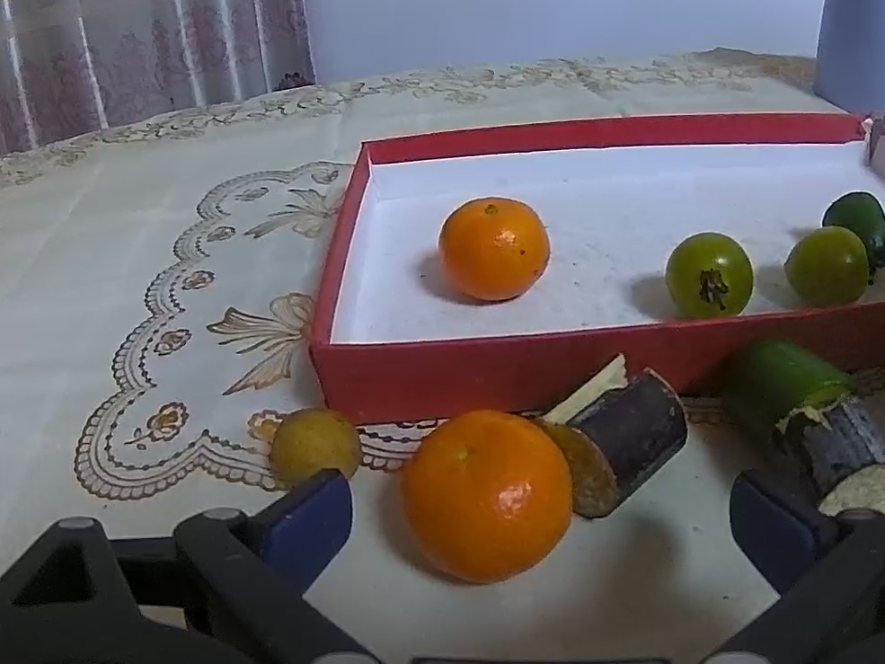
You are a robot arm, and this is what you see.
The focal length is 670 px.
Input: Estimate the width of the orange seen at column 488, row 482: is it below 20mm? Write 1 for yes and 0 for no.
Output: 0
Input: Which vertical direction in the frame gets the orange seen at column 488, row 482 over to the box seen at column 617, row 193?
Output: up
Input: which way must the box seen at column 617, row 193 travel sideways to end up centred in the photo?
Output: left
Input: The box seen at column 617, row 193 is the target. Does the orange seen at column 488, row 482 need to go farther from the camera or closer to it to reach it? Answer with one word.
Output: farther
